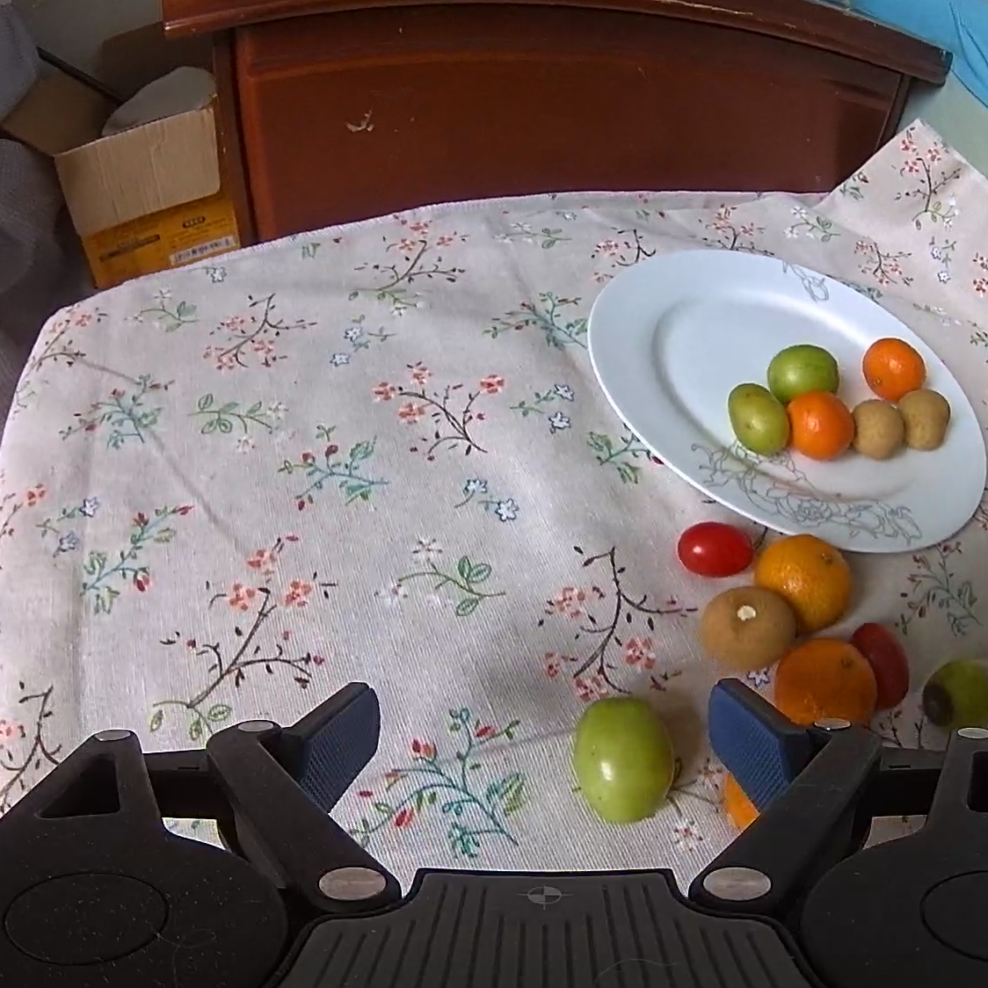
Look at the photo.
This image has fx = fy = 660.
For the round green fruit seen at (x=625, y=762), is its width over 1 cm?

yes

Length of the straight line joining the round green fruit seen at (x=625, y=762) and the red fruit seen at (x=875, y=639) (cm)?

About 10.2 cm, straight-line.

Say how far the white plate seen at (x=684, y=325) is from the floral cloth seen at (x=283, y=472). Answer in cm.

Just about 19.8 cm.

